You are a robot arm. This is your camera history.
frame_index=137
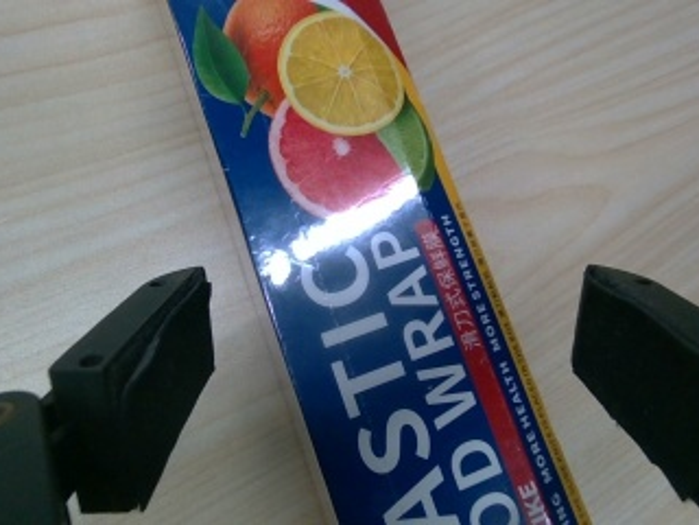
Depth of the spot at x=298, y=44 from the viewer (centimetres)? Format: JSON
{"value_cm": 10.6}
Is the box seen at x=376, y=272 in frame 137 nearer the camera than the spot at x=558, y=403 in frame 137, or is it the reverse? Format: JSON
{"value": "box seen at x=376, y=272 in frame 137"}
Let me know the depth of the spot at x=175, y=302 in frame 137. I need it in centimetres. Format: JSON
{"value_cm": 8.3}
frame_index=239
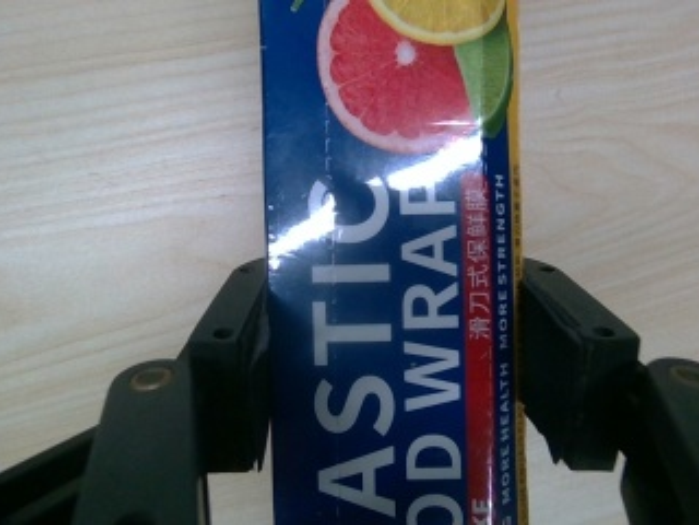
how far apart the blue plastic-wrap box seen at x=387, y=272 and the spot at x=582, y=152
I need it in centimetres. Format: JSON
{"value_cm": 14.1}
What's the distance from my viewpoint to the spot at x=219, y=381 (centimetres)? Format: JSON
{"value_cm": 7.1}
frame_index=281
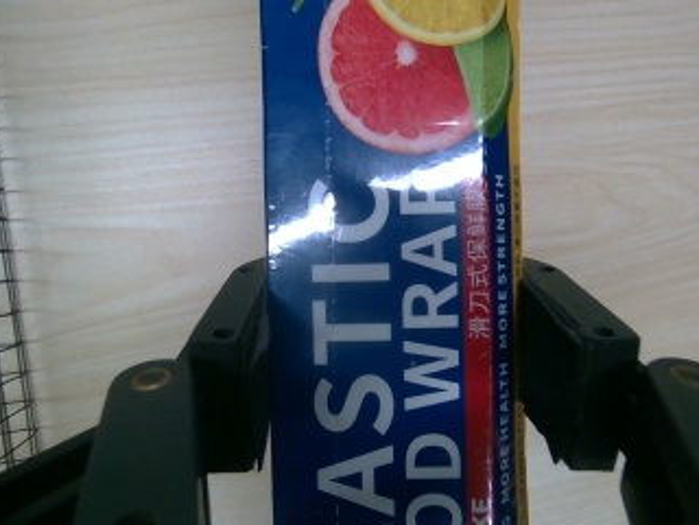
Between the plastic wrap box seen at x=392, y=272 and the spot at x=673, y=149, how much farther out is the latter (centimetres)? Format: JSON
{"value_cm": 15.3}
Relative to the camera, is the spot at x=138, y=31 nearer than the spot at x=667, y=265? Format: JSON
{"value": true}
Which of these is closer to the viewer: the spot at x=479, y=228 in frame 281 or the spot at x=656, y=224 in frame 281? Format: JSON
{"value": "spot at x=479, y=228 in frame 281"}
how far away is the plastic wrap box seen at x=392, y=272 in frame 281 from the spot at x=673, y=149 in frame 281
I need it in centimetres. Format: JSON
{"value_cm": 22.6}
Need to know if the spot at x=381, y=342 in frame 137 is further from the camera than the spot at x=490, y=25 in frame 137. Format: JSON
{"value": false}
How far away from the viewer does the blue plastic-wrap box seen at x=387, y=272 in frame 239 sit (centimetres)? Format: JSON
{"value_cm": 8.4}
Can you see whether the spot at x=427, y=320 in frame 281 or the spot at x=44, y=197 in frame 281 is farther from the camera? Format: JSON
{"value": "spot at x=44, y=197 in frame 281"}
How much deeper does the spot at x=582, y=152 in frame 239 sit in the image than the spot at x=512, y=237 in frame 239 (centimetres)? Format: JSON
{"value_cm": 10.2}
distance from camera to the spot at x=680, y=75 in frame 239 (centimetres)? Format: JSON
{"value_cm": 19.0}
